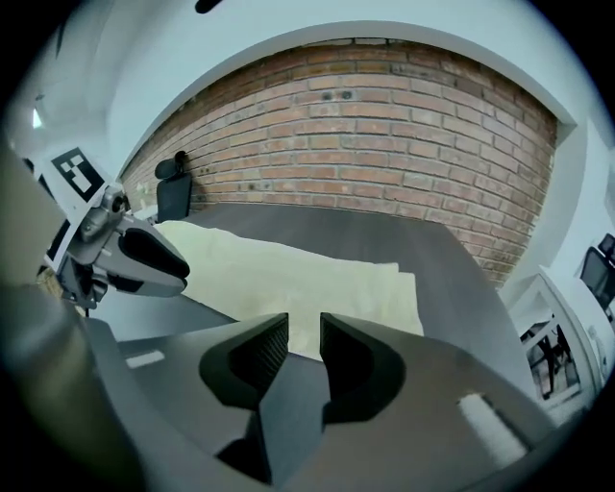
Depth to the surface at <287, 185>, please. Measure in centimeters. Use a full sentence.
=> The surface at <287, 185> lies at roughly 62.0 centimeters from the camera.
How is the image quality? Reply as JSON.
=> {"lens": "fisheye", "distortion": "strong", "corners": "dark"}
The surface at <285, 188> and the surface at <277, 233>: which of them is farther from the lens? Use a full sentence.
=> Given the surface at <285, 188> and the surface at <277, 233>, the farther one from the lens is the surface at <285, 188>.
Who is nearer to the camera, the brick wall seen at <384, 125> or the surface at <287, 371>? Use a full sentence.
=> In the comparison between the brick wall seen at <384, 125> and the surface at <287, 371>, the closer to the camera is the surface at <287, 371>.
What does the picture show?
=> A fisheye view past black gripper fingers shows a pale yellow cloth on a dark table, with another gripper at the left and bricks behind.
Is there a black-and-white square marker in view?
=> Yes, at the left.
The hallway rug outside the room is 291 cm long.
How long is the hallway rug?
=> 291 cm
